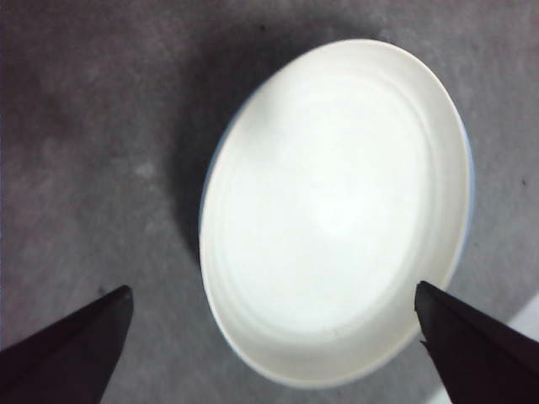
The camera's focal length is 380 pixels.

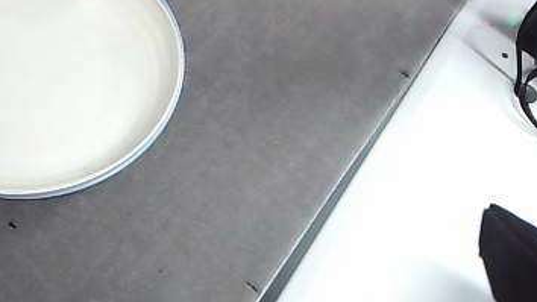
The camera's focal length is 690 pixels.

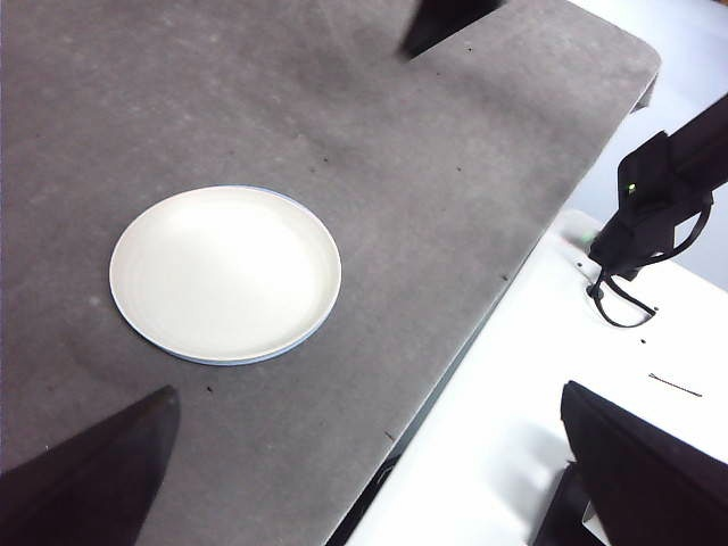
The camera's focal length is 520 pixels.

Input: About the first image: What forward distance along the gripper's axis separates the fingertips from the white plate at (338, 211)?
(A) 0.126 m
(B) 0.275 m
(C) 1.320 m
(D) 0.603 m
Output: A
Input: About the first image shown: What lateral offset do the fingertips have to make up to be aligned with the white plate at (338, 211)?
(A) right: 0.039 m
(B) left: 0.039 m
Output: A
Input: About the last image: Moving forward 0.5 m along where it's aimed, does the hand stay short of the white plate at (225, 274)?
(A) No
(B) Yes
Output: A
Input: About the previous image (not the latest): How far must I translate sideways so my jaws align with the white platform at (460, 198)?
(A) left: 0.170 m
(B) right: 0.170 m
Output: B
